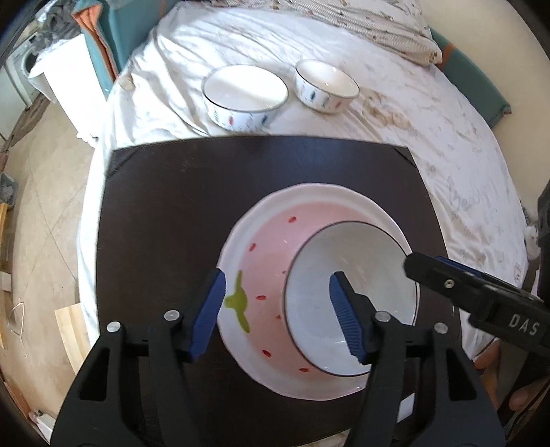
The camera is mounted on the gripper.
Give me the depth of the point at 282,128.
About 28.3cm.
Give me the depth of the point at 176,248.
About 19.6cm.
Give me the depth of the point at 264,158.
About 25.5cm.
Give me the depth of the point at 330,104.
About 28.5cm.
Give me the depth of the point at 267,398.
About 15.6cm.
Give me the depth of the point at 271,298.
About 17.7cm.
